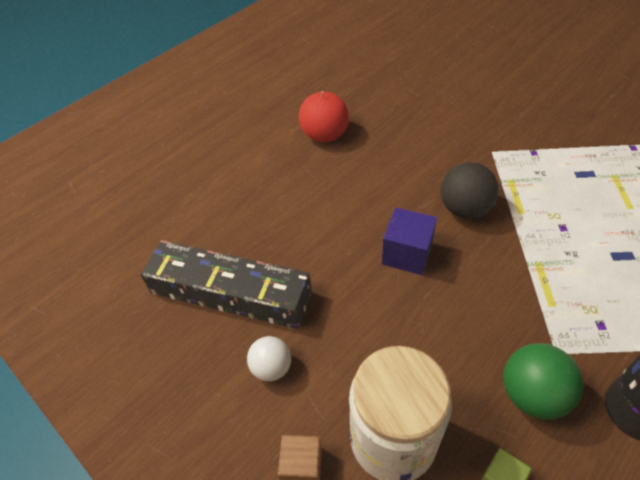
point (x=474, y=187) behind the cube at (x=300, y=458) (depth)	0.15 m
the ball at (x=469, y=190) behind point (x=528, y=468) (depth)	0.16 m
point (x=565, y=144) behind the jar at (x=398, y=412) (depth)	0.33 m
point (x=77, y=44) behind point (x=35, y=294) (depth)	1.48 m
point (x=316, y=70) behind point (x=558, y=197) (depth)	0.19 m
straight-line distance point (x=565, y=144) to point (x=316, y=70)	0.39 m
3D distance between the ball at (x=469, y=190) and the jar at (x=398, y=412)	0.30 m
Euclidean the cube at (x=300, y=458)–point (x=528, y=468)	0.19 m
